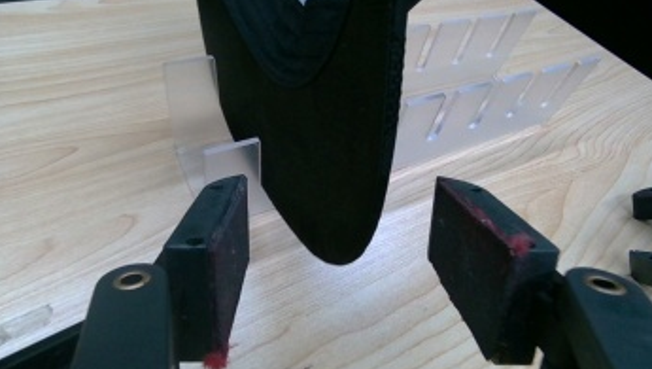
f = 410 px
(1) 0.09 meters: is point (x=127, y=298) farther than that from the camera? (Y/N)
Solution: N
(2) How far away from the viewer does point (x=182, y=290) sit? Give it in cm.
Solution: 7 centimeters
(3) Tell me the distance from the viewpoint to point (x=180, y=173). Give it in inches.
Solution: 13 inches
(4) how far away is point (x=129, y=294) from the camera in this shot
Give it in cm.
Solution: 6 centimeters
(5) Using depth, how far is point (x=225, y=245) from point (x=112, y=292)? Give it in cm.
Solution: 2 centimeters
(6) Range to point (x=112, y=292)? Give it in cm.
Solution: 6 centimeters
